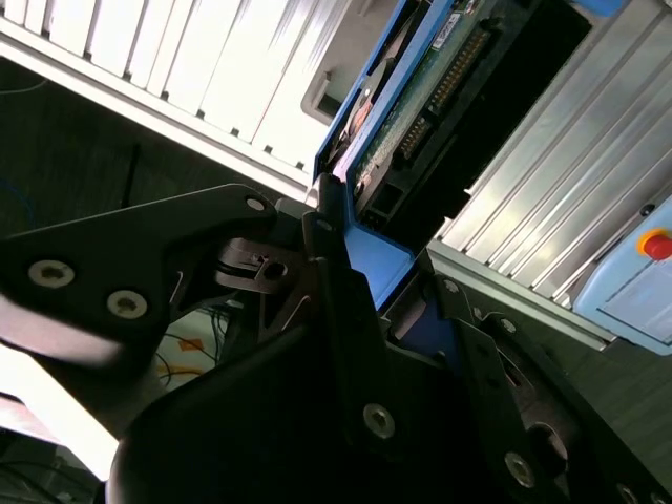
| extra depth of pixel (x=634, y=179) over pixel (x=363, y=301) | 39.7 cm |
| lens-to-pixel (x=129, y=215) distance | 8.9 cm |
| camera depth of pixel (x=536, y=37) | 10.6 cm |
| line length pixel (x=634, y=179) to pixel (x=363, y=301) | 53.8 cm |
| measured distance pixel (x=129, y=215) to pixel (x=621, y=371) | 225.9 cm |
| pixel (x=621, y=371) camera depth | 183.7 cm |
